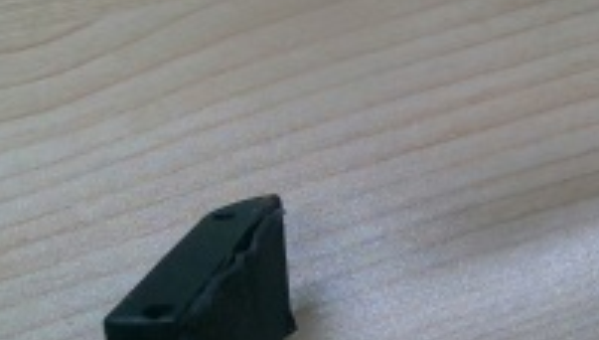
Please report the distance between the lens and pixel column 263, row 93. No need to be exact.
~14 centimeters
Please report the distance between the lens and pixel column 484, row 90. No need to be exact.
~13 centimeters
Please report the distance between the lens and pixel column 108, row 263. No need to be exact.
~12 centimeters
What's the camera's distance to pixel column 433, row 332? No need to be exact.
~10 centimeters
